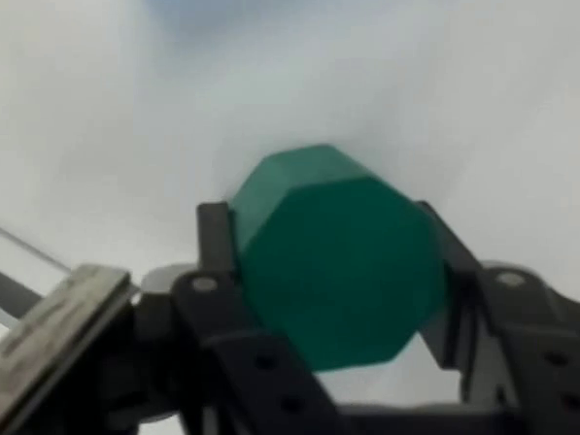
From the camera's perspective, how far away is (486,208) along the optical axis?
0.188 m

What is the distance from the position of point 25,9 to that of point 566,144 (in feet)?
0.448

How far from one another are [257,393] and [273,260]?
0.045 m

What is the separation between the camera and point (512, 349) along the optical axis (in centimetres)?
10.6

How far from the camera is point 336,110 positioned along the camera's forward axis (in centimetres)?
17.7

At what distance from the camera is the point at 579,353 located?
0.348 ft

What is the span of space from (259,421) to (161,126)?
0.102 metres

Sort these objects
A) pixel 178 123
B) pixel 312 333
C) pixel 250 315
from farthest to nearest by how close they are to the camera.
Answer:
1. pixel 178 123
2. pixel 312 333
3. pixel 250 315

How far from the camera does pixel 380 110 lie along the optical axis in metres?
0.179

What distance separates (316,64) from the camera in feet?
0.571

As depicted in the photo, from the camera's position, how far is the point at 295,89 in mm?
175

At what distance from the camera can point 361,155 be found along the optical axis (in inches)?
7.12

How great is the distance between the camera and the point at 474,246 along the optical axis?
0.623 ft

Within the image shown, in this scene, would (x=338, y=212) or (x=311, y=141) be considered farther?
(x=311, y=141)

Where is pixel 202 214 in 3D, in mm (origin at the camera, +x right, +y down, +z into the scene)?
(-20, -1, 159)

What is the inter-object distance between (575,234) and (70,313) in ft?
0.436

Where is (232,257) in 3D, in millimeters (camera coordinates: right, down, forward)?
(-11, 8, 140)

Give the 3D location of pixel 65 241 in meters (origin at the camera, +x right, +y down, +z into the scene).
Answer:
(-0.058, 0.006, 0.178)

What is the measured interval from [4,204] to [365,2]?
10.2cm

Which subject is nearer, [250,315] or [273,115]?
[250,315]

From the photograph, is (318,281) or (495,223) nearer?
(318,281)

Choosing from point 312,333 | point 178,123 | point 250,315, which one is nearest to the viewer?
point 250,315
